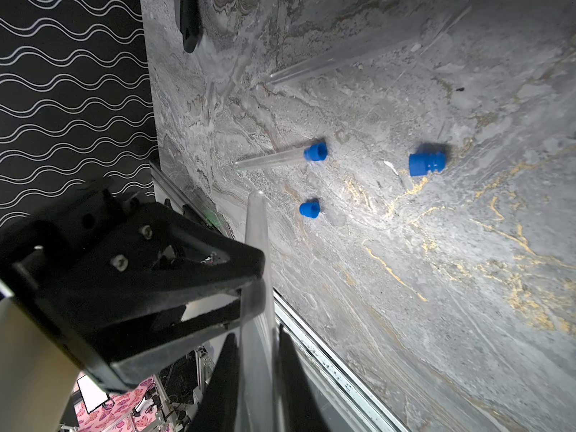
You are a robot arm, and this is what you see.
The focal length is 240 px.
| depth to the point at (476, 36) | 15.3cm. |
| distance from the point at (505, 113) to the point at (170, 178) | 59.0cm. |
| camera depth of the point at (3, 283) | 8.5cm. |
